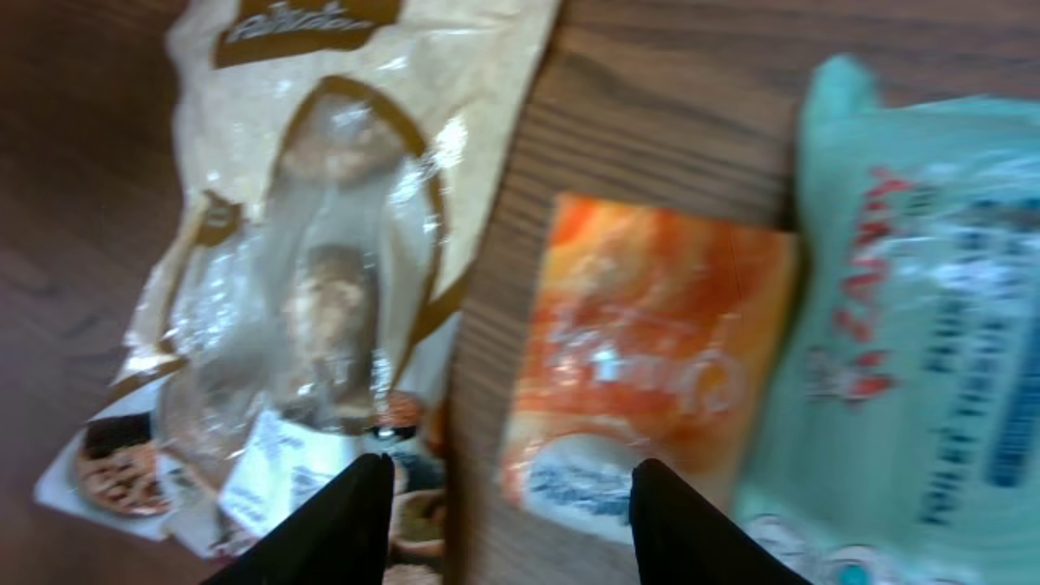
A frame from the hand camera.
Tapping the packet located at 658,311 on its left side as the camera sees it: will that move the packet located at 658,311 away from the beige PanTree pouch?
yes

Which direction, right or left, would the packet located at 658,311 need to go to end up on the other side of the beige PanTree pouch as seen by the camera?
left

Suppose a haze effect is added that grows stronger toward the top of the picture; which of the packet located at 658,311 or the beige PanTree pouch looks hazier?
the beige PanTree pouch

